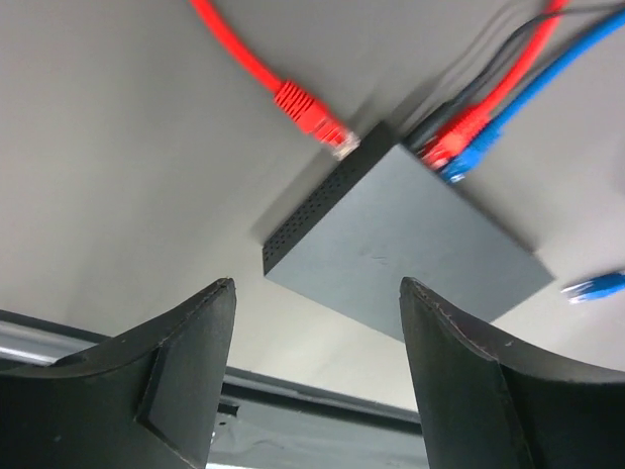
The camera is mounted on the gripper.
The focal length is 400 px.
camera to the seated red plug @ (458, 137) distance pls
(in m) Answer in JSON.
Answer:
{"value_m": 0.186}
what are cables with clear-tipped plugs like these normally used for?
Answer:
Wired network connections.
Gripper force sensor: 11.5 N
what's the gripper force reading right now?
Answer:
The gripper force sensor reads 11.5 N.
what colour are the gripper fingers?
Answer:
The gripper fingers are black.
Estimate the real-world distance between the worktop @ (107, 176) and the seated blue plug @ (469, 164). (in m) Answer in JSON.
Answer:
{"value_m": 0.179}
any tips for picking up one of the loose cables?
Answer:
Grip it by the plug body rather than pulling on the cord, and avoid squeezing the latch tab.
